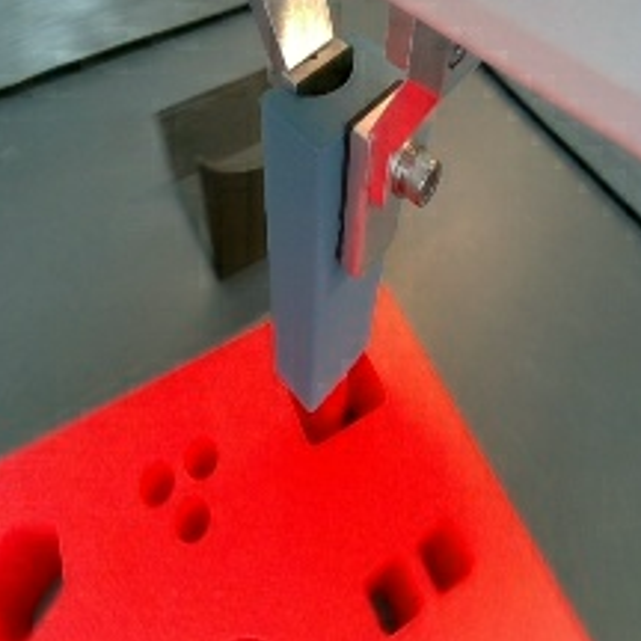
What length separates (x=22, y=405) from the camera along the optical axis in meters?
0.26

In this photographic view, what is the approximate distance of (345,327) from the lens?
0.573 ft

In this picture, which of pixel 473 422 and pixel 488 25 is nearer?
pixel 488 25

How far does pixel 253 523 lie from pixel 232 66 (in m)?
0.33

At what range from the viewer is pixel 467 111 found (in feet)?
1.31

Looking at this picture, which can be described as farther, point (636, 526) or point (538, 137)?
point (538, 137)

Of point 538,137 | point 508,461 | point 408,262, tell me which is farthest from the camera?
point 538,137

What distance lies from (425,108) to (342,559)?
13.4 centimetres

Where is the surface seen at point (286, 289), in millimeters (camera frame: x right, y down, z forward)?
(-12, -8, 157)

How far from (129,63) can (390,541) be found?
0.39 metres

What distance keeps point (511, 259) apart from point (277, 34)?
25.4cm

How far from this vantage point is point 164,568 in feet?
0.59

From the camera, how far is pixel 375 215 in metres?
0.13

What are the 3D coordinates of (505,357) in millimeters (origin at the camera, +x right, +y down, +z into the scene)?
(114, 17, 289)

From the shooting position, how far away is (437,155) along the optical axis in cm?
37.2

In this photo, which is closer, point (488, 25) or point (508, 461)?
point (488, 25)

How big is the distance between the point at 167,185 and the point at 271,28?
0.25 meters

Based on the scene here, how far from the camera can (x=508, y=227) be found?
1.114ft

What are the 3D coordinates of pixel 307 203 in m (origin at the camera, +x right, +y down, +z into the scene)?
(-0.004, -0.024, 0.126)

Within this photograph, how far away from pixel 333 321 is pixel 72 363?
0.19m

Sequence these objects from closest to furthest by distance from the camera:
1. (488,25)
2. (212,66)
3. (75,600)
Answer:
(488,25) < (75,600) < (212,66)

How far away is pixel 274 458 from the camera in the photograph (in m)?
0.20

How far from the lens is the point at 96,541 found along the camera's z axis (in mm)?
182
